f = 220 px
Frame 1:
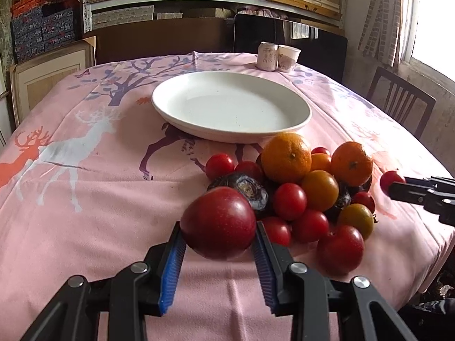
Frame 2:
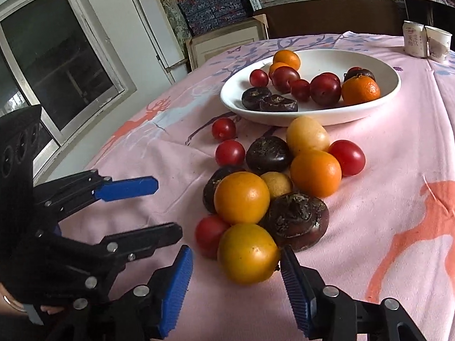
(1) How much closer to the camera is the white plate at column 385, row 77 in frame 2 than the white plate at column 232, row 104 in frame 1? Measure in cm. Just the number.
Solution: 15.3
